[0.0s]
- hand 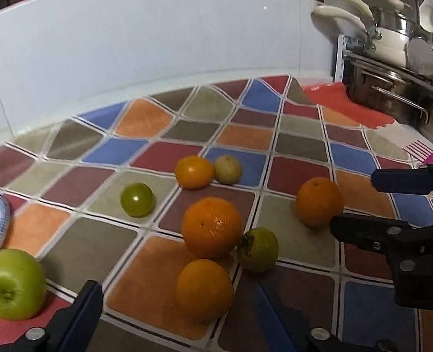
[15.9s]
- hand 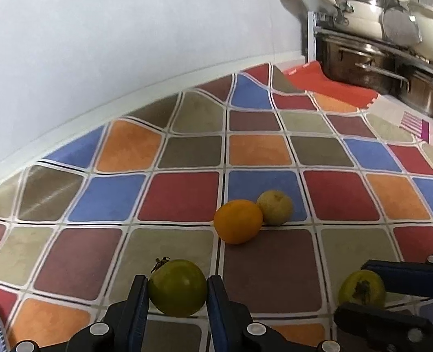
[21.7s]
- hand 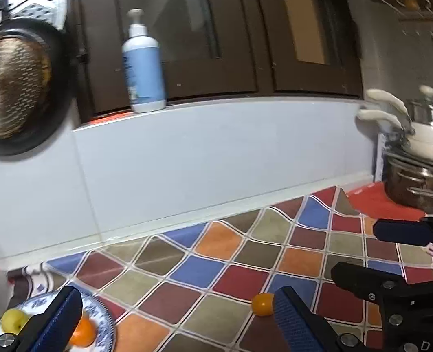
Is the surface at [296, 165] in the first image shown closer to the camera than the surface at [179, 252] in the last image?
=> Yes.
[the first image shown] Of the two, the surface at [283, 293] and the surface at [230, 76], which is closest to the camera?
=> The surface at [283, 293].
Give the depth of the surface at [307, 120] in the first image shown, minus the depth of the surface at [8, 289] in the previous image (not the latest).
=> 257 mm.
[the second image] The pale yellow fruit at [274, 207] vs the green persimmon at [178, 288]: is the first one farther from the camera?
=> Yes.
